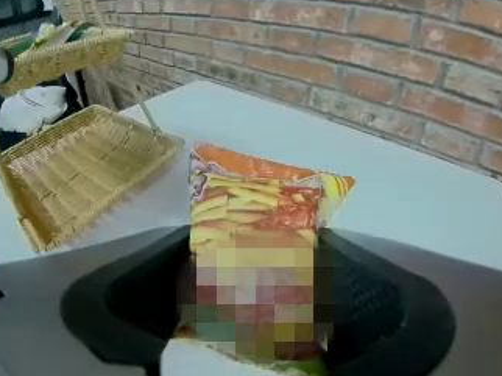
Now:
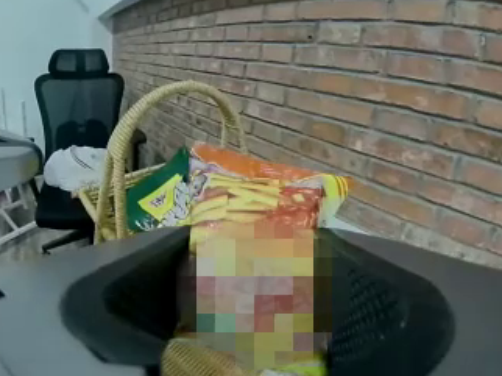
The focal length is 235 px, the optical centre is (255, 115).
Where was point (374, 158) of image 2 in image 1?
[273, 24]
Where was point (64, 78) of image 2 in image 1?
[3, 26]
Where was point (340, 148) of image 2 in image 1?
[243, 23]
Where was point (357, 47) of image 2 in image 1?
out of view
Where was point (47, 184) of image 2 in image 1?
[3, 130]
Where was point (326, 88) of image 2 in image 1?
out of view
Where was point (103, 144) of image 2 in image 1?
[51, 82]
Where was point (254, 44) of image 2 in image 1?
out of view
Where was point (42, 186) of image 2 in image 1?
out of view
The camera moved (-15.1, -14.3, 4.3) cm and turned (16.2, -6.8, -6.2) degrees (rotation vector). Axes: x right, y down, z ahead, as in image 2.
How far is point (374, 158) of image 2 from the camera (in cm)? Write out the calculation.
Same point in image 1: (273, 24)
Lens distortion: too large to triangulate
Estimated depth ≈ 49.4 cm
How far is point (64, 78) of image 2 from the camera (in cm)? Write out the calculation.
Same point in image 1: (3, 26)
Lens distortion: too large to triangulate
Estimated depth ≈ 113.2 cm
